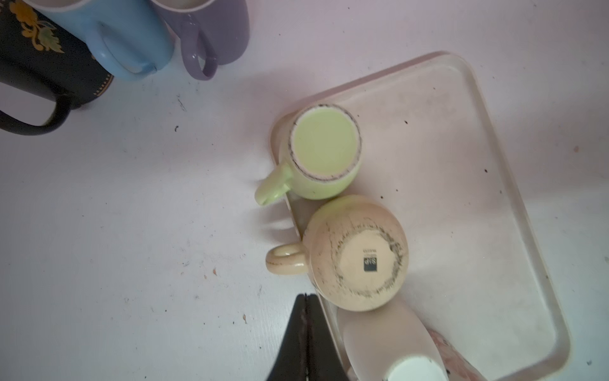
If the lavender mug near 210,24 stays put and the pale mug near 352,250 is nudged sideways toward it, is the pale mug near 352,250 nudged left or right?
left

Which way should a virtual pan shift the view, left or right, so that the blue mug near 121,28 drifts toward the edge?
right

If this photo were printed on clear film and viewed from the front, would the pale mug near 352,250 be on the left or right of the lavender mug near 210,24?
right

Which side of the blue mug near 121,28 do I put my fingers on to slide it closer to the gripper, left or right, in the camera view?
left

